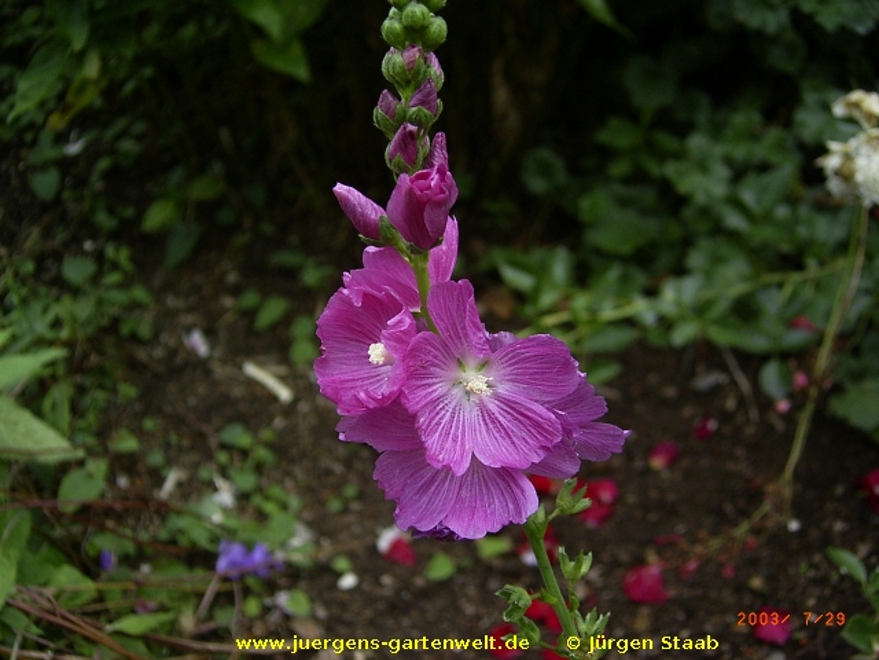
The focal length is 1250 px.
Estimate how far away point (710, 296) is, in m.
0.57
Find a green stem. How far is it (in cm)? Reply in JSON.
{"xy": [827, 344], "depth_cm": 54.4}
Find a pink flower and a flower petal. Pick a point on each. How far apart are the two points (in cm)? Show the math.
Pink flower: at (484, 388), depth ≈ 32.6 cm
Flower petal: at (536, 369), depth ≈ 32.3 cm
Gap in the image plane ≈ 1.4 cm
Depth gap = 32.6 - 32.3 = 0.3 cm
Distance = sqrt(gap in the image plane^2 + depth gap^2) = sqrt(1.4^2 + 0.3^2) = 1.4 cm
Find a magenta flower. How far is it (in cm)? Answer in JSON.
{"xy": [438, 484], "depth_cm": 32.6}
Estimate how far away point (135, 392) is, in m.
0.57
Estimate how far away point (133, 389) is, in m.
0.57
